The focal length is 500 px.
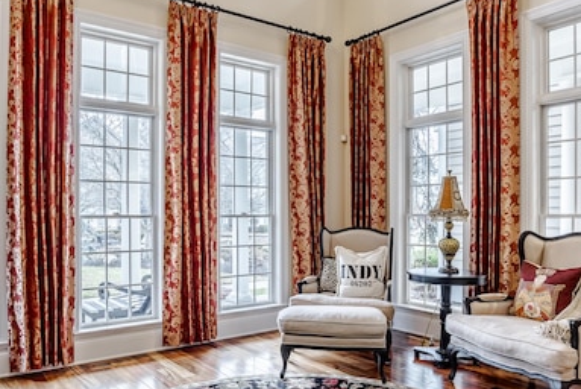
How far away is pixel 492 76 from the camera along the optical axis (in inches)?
172

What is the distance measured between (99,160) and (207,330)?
1825 mm

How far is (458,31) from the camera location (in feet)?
15.4

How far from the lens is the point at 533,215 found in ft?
13.8

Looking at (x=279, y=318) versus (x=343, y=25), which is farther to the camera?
(x=343, y=25)

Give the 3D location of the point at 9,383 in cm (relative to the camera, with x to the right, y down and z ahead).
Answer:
(-201, 135, 337)

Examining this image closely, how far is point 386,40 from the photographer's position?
17.6ft

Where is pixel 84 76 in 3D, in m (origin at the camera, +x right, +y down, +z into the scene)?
(-1.76, -1.00, 4.13)

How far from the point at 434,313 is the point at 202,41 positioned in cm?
337

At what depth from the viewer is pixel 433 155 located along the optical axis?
201 inches

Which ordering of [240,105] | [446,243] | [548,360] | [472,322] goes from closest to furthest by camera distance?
[548,360], [472,322], [446,243], [240,105]

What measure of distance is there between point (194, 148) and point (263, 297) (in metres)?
1.78

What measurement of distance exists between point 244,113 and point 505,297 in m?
2.95

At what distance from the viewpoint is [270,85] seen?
5368 mm

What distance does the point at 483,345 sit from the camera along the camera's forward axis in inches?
133

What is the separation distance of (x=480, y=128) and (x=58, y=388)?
12.8ft

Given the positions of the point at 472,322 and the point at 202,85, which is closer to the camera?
the point at 472,322

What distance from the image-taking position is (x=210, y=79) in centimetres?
465

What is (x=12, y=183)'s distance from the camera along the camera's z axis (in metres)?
3.50

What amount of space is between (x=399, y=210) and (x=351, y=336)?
78.1 inches

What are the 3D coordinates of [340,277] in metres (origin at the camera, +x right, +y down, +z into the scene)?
(0.43, 0.73, 4.39)

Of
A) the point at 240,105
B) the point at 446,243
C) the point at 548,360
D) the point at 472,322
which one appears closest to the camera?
the point at 548,360
